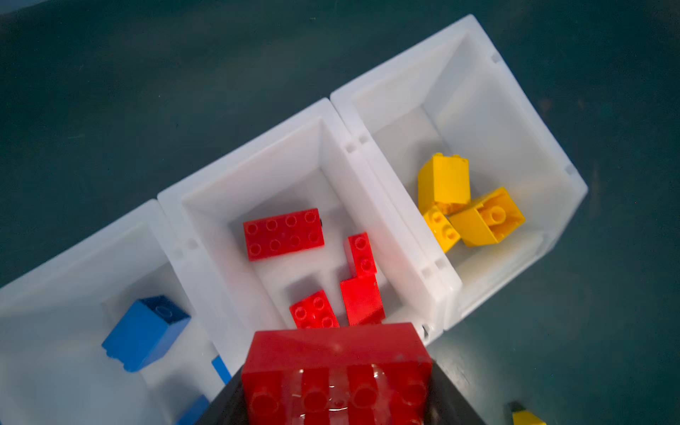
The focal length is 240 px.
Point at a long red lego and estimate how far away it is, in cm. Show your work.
Position in the image: (287, 233)
Edges: (245, 242), (321, 227)
Span in the image = √((321 - 245)² + (242 - 227)²) = 77 px
Physical span ≈ 6.3 cm
Distance = focal length · physical span / span in the image = 240 · 6.3 / 77 = 19.6 cm
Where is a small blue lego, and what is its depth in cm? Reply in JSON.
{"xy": [140, 340], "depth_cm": 17.3}
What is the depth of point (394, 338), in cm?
7.7
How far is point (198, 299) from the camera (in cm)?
13.6
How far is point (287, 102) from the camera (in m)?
0.233
